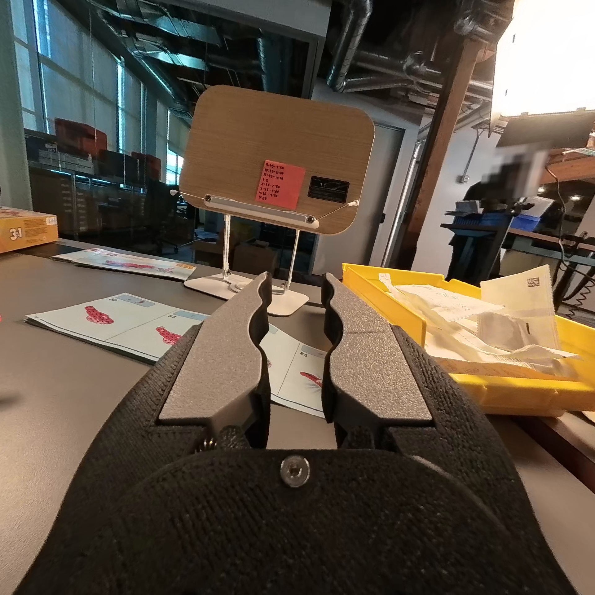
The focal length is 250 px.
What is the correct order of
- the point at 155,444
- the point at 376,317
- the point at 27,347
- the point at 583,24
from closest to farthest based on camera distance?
the point at 155,444 < the point at 376,317 < the point at 27,347 < the point at 583,24

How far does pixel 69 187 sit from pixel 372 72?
12.675 ft

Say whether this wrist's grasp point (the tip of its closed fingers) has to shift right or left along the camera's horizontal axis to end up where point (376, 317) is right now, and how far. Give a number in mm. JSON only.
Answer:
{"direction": "right", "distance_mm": 31}

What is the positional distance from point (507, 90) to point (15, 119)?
13.165 feet

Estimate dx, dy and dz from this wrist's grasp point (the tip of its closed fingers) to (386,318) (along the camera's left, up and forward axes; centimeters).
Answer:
(-10.5, -3.8, 13.9)

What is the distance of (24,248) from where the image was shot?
19.50 inches

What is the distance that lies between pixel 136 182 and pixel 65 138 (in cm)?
111.7

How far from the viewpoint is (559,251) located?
190.0cm

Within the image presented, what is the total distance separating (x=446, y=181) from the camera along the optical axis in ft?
14.60

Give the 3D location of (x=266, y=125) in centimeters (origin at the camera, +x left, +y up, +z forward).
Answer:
(5.7, 31.9, 46.2)

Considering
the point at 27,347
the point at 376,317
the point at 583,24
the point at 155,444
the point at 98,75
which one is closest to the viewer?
the point at 155,444

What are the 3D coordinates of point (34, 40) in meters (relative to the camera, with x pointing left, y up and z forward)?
(3.049, 2.984, 2.894)

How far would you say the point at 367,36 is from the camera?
2.79 meters

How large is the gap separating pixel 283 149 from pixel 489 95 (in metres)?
3.56

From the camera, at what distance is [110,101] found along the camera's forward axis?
4.13m

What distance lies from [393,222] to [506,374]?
428.4cm

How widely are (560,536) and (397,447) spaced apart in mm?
222

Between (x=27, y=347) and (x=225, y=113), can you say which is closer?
(x=27, y=347)

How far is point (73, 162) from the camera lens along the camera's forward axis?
117.53 inches

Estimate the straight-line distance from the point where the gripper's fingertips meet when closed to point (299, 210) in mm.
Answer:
339

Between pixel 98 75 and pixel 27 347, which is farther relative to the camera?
pixel 98 75

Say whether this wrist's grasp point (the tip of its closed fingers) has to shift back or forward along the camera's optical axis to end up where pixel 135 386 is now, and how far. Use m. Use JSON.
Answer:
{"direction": "back", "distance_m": 0.081}

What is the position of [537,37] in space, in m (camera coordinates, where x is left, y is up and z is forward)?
(-0.471, 0.510, 0.489)

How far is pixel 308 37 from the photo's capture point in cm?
230.5

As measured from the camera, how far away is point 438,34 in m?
2.52

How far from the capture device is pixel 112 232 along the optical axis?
357.7cm
